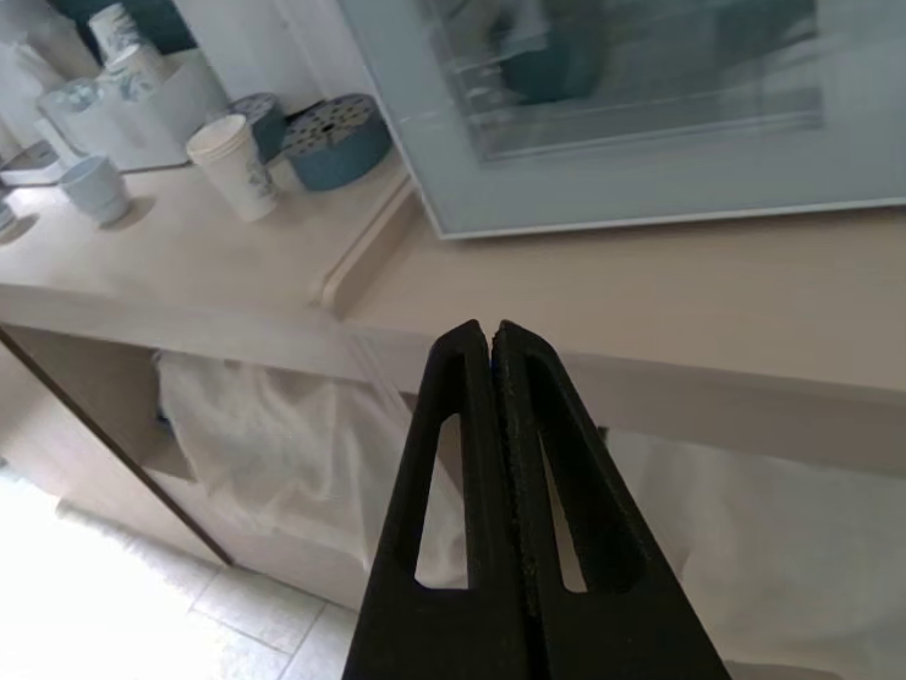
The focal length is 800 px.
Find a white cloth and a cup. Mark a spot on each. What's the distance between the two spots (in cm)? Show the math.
White cloth: at (891, 582), depth ≈ 72.5 cm
Cup: at (223, 152), depth ≈ 85.4 cm
Difference across the image ≈ 77.7 cm
Depth difference = 85.4 - 72.5 = 12.9 cm
Straight-line distance = √(difference across the image² + depth difference²) = √(77.7² + 12.9²) = 78.8 cm
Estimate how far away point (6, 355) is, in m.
1.33
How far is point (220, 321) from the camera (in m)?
0.84
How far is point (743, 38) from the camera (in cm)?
49.5
